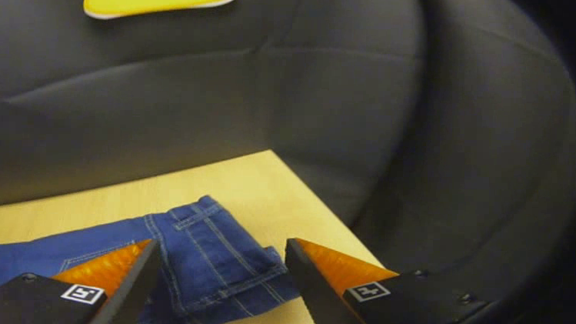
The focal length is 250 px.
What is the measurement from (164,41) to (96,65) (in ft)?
0.261

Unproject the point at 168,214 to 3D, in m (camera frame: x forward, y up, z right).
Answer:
(0.232, -0.065, -0.124)

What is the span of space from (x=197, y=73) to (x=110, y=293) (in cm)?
25.9

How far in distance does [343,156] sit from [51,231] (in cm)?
50.7

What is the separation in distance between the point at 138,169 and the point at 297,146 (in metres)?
0.262

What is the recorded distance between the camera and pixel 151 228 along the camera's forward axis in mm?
215

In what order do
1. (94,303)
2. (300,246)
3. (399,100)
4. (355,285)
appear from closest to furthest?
(94,303) → (355,285) → (300,246) → (399,100)

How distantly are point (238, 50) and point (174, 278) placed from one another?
0.923 ft

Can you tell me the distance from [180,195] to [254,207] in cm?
10.3

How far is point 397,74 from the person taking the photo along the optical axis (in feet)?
1.213

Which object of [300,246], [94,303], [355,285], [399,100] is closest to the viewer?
[94,303]

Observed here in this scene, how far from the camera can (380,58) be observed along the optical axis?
1.120ft

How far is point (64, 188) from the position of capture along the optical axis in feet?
0.823

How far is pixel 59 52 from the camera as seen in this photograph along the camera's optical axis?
138 mm

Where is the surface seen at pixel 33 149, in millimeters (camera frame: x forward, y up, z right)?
(183, 14, -316)

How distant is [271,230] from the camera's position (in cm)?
26.6

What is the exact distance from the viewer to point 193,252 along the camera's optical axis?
0.203 m

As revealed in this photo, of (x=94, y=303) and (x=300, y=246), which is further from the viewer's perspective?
(x=300, y=246)

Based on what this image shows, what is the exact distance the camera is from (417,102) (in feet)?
1.305

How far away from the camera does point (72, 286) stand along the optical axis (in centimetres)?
5.6

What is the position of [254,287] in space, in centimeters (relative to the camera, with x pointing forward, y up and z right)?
(18.0, -11.9, -2.1)

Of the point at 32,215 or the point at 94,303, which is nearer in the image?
the point at 94,303

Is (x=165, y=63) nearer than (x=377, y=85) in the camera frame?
Yes
